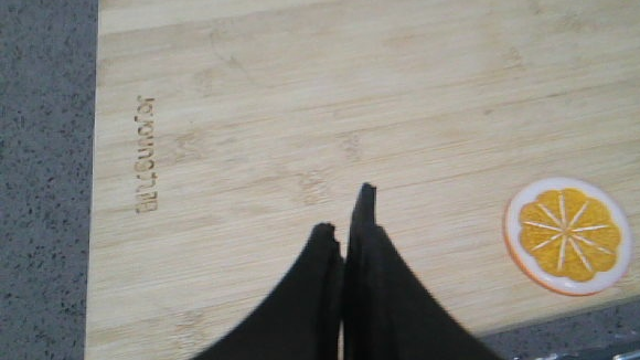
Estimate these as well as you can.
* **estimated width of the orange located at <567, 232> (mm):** 58
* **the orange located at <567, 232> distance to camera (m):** 0.253
